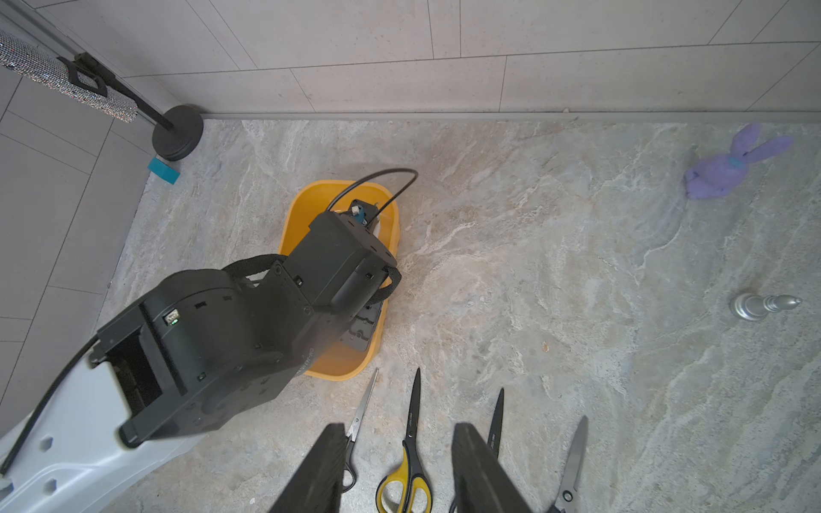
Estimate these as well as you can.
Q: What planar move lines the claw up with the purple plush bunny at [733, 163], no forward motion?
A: 35.3 centimetres right, 4.8 centimetres up
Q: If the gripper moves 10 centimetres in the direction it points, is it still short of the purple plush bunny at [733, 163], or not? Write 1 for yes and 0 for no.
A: 1
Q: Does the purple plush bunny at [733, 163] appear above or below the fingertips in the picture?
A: above
